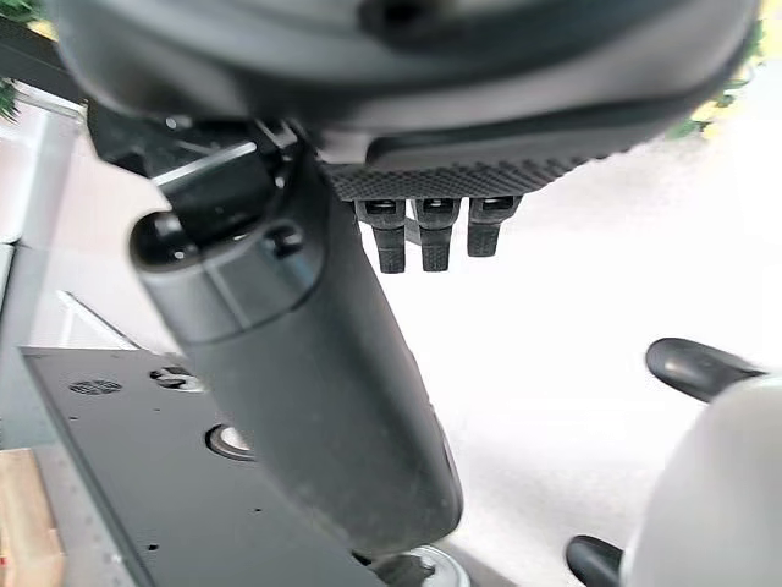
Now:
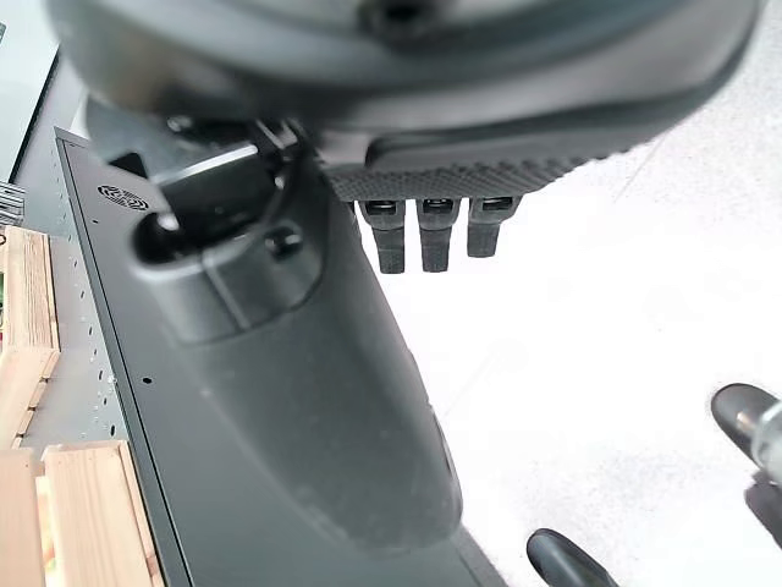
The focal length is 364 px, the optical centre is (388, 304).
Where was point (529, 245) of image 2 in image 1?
[454, 283]
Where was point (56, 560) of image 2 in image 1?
out of view
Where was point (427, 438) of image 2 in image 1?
on the gripper
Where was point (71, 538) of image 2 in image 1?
out of view
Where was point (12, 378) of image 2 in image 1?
[47, 571]
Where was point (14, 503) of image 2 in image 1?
out of view
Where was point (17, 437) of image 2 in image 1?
out of view
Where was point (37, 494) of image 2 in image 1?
out of view
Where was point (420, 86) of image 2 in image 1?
on the gripper
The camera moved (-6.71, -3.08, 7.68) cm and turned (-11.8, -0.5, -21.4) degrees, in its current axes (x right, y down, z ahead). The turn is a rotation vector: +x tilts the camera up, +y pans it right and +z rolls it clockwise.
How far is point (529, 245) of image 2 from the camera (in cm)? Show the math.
Match in image 1: (454, 283)
Lens distortion: small
Corrected for the turn = (454, 283) rotated by (11.8, 0.5, 21.4) degrees = (476, 235)
Parallax in x = 476 − 529 = -53 px
Pixels from centre = 476 − 388 = 88 px
Depth = (focal length × move right − pixels from centre × move ahead) / parallax = (364 × (-6.71) − 88 × 7.68) / (-53) = (-2442.44 − 675.84) / (-53) = -3118.28 / (-53) = 58.8 cm
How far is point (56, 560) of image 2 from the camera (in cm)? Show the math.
Match in image 1: out of view, so can't triangulate
Depth by eye ≈ 29.2 cm
